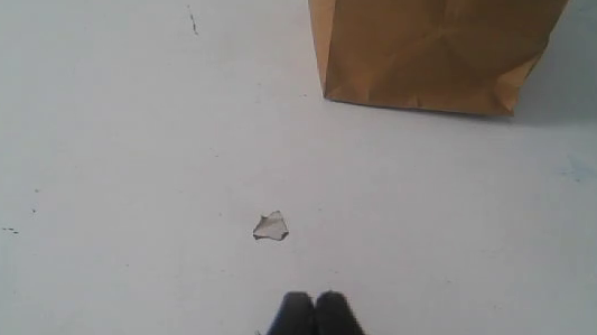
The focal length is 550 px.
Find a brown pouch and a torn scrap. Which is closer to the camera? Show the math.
Brown pouch: pixel (426, 25), depth ≈ 37.3 cm
Torn scrap: pixel (271, 226), depth ≈ 33.3 cm
Depths: 33.3 < 37.3
Closer: torn scrap
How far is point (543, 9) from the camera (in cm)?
36.1
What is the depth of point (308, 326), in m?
0.10
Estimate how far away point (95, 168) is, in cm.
34.5
